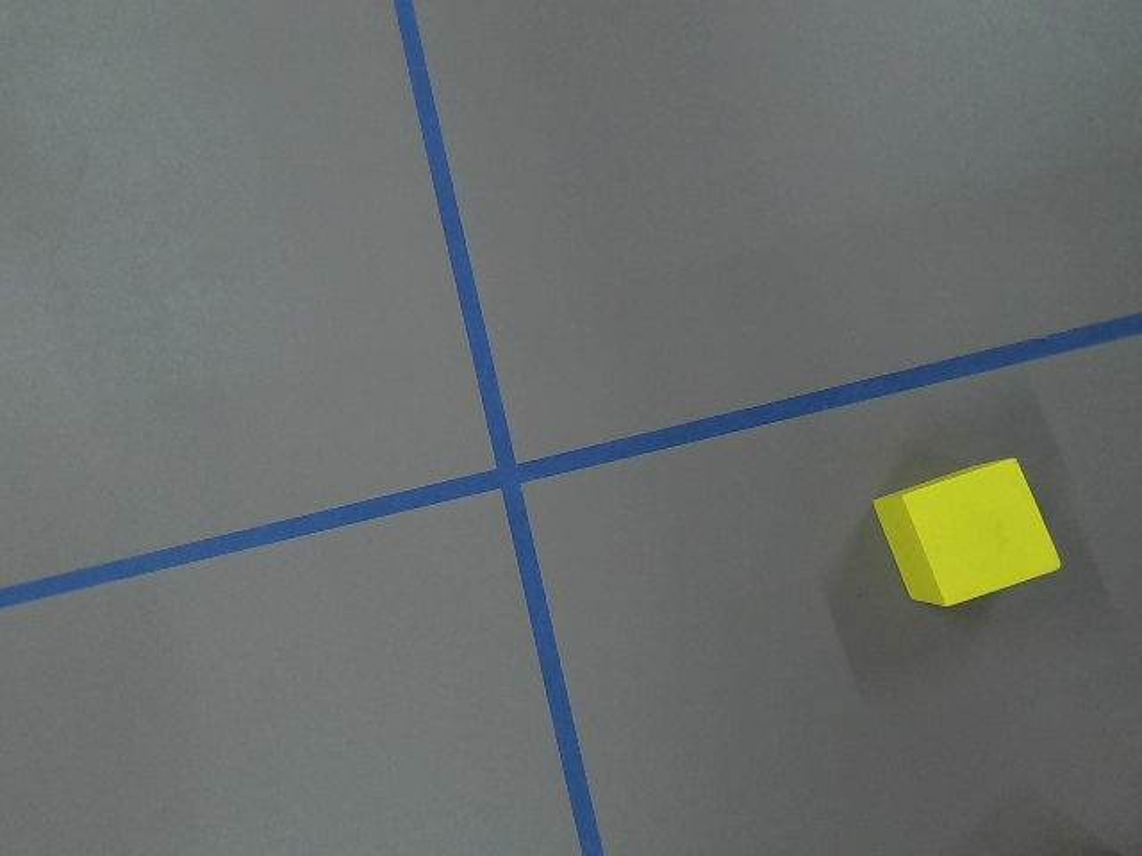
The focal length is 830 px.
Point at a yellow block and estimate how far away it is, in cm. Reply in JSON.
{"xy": [969, 535], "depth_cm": 34.7}
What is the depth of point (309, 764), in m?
0.411
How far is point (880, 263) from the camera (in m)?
0.411
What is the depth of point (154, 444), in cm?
43.5
